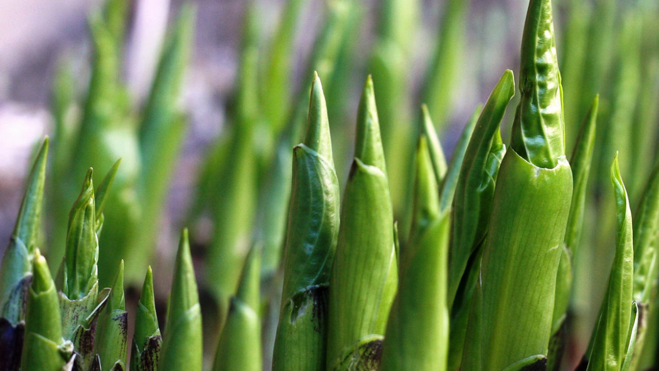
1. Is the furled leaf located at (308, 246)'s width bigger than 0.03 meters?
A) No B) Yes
A
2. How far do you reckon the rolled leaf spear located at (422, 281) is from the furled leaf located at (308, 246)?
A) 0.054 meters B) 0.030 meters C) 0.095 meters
A
